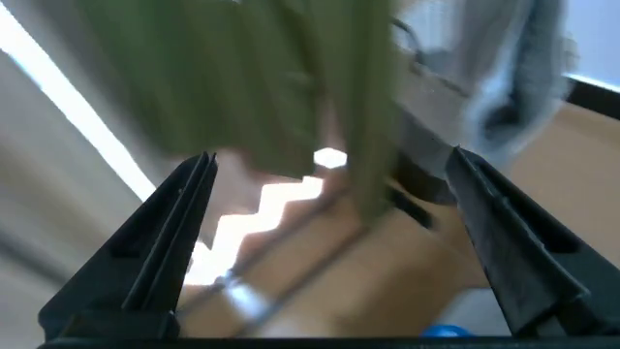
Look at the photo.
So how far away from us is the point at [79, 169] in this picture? Around 57.5 cm
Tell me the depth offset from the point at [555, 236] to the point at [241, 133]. Around 42.9 cm
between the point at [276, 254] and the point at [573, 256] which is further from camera The point at [276, 254]
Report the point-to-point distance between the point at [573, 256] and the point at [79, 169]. Around 68.5 cm
